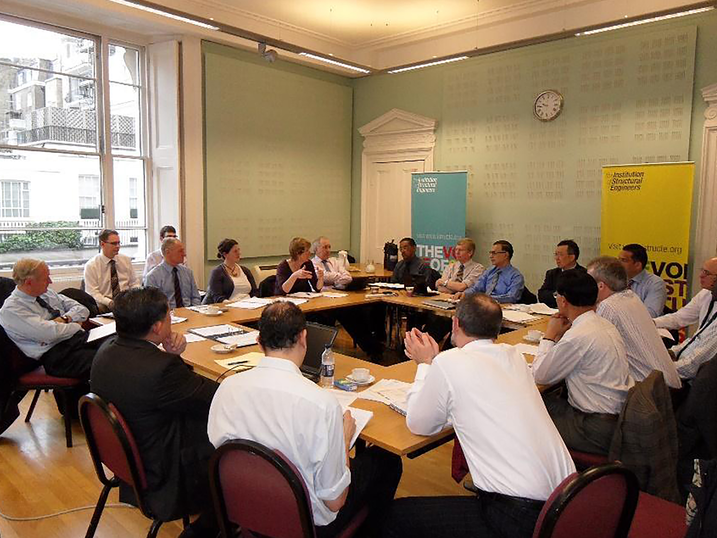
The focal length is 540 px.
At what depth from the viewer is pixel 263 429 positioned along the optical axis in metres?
1.72

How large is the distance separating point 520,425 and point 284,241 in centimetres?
669

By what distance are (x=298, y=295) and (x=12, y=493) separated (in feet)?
9.71

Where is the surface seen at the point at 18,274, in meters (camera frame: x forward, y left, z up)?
(3.51, 2.23, -0.04)

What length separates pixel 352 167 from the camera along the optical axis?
357 inches

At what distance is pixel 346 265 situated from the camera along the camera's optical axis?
784 centimetres

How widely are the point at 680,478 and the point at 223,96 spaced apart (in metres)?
6.62

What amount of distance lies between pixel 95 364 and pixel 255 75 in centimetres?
622

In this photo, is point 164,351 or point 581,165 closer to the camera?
point 164,351

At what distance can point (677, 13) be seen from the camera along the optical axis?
4421 millimetres

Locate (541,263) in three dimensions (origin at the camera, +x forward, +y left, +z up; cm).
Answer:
(692, -234, 8)

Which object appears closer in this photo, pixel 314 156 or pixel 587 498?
pixel 587 498

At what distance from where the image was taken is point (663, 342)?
3.64 meters

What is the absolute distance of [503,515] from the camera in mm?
1772

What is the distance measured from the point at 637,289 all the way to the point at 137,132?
20.3ft

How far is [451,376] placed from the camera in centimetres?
189

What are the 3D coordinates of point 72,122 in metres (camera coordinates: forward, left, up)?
(6.40, 3.42, 1.75)

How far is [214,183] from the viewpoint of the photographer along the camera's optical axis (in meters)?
7.27

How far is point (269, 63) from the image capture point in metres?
7.68

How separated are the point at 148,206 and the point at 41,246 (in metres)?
1.42

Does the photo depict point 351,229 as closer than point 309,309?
No

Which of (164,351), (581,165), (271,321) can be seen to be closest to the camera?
(271,321)

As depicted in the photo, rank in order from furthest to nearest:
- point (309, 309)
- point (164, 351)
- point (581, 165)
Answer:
1. point (581, 165)
2. point (309, 309)
3. point (164, 351)
